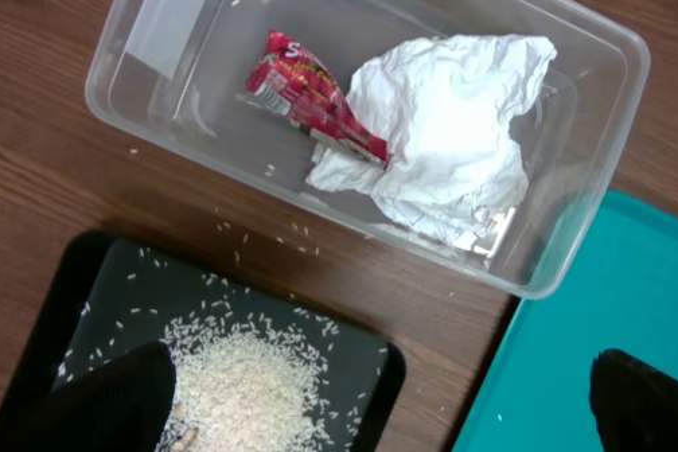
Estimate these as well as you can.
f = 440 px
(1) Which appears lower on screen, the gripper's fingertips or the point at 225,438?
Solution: the point at 225,438
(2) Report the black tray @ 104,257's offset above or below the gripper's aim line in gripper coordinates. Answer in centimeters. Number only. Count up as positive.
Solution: -11.8
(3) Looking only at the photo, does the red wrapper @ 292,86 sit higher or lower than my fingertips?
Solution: higher
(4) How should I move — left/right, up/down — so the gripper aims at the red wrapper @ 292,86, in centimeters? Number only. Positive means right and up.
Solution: [-7.4, +0.8]
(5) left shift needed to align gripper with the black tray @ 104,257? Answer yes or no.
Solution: yes
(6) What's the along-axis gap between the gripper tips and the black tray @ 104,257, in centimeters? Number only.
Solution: 23.0
